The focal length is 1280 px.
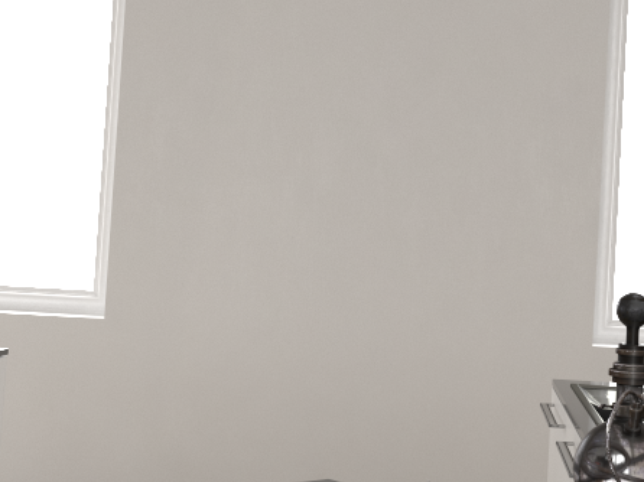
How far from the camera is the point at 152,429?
5.49 meters

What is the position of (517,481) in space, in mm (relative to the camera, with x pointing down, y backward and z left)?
(1001, -5310, -816)

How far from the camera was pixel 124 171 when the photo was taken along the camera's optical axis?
5501mm

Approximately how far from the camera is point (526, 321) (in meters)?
5.30

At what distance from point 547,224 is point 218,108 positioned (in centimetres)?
147

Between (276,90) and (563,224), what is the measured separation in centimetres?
134

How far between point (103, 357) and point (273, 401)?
2.43 feet

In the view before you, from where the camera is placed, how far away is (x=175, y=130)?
215 inches

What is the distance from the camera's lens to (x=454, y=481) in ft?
17.5

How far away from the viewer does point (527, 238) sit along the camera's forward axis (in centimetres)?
530

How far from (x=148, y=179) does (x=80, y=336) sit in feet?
2.35

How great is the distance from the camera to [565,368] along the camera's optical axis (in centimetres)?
529

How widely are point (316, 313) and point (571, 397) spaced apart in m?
2.50

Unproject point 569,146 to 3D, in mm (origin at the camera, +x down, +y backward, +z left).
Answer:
(-397, -5282, -1039)

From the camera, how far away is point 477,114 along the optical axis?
5325 millimetres

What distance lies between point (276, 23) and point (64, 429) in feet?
6.30

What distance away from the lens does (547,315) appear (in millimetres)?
5294

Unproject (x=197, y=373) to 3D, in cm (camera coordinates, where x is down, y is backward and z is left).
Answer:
(55, -546, 52)
